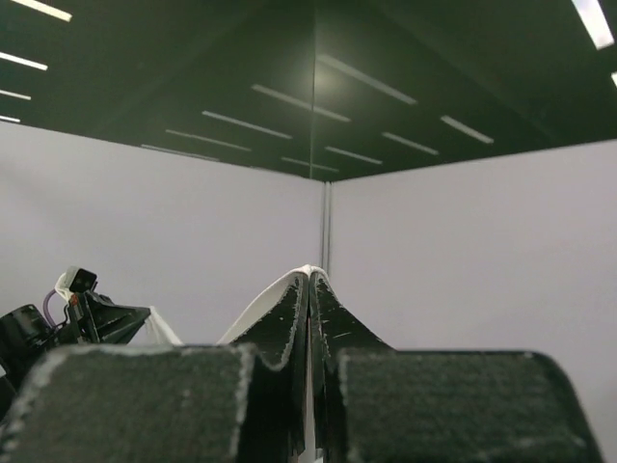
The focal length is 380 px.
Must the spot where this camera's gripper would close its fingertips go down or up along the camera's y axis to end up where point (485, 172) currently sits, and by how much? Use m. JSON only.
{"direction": "up", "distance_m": 0.172}

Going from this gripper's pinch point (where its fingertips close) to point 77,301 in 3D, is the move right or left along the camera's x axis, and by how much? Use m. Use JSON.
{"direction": "left", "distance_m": 0.364}

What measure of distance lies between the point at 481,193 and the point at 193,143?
940 millimetres

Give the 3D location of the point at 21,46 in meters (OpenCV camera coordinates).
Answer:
(-0.726, -0.466, 0.932)

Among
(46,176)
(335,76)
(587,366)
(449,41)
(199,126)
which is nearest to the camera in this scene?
(587,366)

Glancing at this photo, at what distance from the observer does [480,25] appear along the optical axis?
0.905 m

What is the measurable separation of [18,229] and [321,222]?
0.839 metres

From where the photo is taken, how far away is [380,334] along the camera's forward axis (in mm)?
1147

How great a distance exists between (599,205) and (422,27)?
0.566 meters

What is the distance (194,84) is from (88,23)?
0.275 meters

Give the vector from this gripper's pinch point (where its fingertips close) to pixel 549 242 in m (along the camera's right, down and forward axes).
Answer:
(0.525, 0.003, 0.679)

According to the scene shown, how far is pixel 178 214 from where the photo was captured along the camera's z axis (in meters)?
1.028

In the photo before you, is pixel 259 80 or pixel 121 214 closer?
pixel 121 214

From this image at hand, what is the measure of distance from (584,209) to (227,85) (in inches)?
37.07

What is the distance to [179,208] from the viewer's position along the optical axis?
40.49 inches

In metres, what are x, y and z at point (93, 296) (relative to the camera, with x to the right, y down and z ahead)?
(-0.351, 0.100, 0.597)

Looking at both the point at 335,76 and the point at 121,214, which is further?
the point at 335,76

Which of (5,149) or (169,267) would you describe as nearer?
(5,149)

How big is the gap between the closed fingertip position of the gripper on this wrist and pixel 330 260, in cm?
117.8

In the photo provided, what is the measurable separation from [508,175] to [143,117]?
107.0cm

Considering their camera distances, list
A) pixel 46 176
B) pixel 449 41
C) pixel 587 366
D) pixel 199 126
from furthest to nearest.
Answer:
pixel 199 126 → pixel 449 41 → pixel 46 176 → pixel 587 366

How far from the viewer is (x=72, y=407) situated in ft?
0.102

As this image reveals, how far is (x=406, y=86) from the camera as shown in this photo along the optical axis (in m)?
1.083

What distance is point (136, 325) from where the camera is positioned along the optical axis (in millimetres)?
563

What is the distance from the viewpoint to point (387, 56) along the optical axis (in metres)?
0.987

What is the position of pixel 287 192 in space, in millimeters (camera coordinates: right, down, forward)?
(-82, -135, 1235)

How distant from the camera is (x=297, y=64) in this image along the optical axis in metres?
1.006
